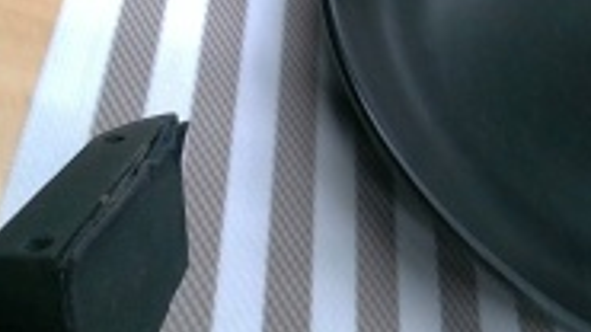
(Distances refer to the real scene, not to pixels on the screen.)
Please estimate how far pixel x=126, y=78 lies from pixel x=218, y=215. Roughly is fine. -> 4 centimetres.
which one closer to camera, pixel x=541, y=231 or pixel x=212, y=247? -> Pixel x=212, y=247.
What is the depth value of pixel x=126, y=78? Roughly is fine. -> 18 centimetres.
Based on this photo, what's the distance between pixel x=212, y=247 and pixel x=196, y=135? Roughly is fine. -> 3 centimetres.
Camera distance of pixel x=196, y=135? Roughly is fine. -> 18 centimetres.
What depth does the camera see pixel x=269, y=228 at? Roughly is fine. -> 17 centimetres.
Estimate depth: pixel x=410, y=295. Roughly is fine. -> 18 centimetres.
